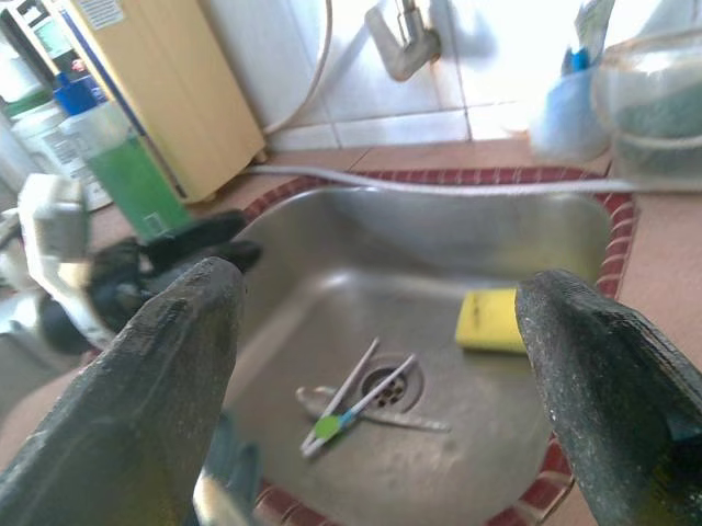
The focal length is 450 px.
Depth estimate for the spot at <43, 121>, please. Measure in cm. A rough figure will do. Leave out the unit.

68

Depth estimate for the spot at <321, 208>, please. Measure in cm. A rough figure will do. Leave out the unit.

56

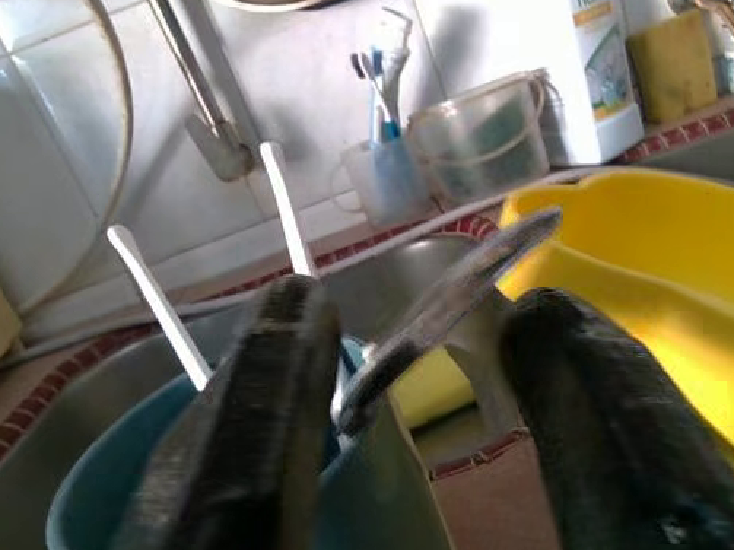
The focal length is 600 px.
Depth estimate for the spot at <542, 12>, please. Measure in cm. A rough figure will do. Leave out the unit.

49

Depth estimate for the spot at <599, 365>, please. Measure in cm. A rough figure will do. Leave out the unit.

7

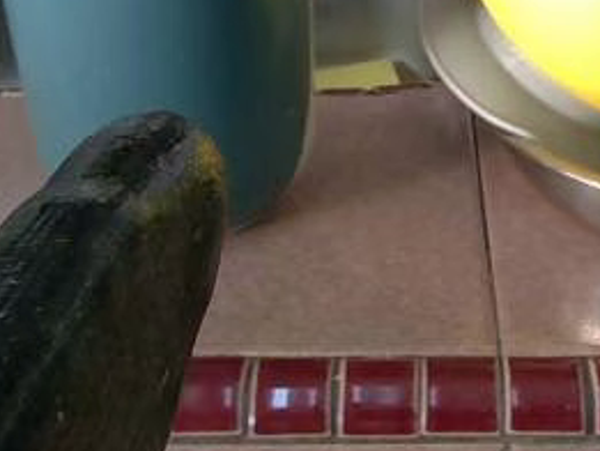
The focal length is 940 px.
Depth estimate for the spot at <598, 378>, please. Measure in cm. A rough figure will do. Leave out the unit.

21

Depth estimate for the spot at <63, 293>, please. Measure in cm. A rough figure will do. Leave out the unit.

7

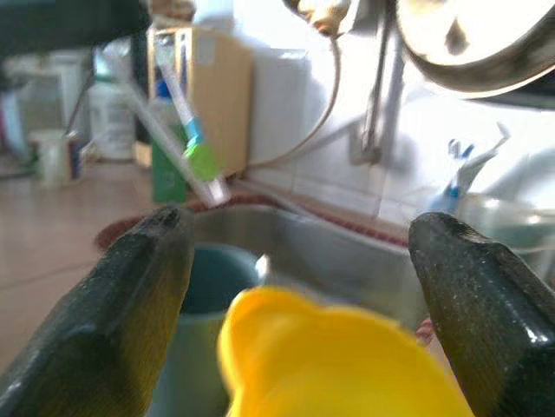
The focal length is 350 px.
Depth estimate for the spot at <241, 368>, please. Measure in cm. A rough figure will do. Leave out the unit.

14

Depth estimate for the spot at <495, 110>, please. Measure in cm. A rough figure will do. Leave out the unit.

49

